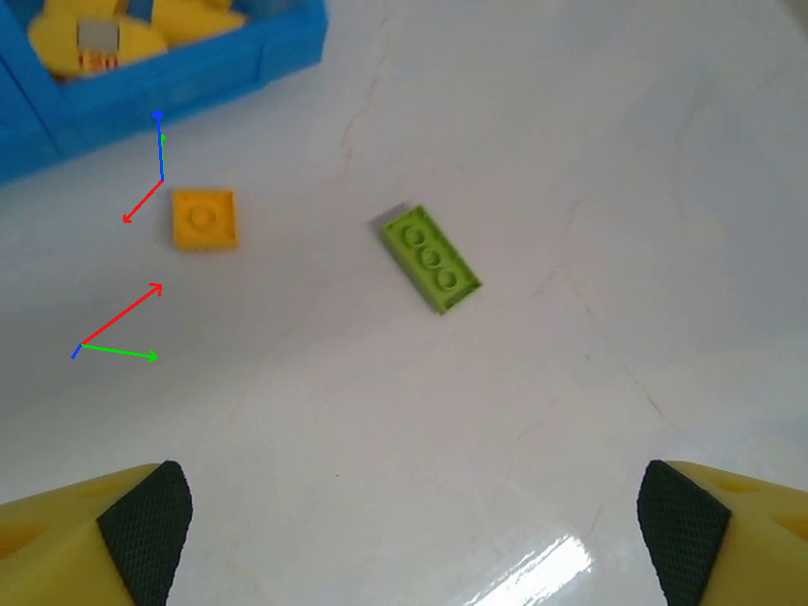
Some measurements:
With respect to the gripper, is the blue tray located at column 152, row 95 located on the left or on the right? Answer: Left
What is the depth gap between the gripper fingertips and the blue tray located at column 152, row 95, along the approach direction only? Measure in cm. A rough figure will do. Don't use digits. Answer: Nineteen centimetres
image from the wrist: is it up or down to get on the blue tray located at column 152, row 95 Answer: Up
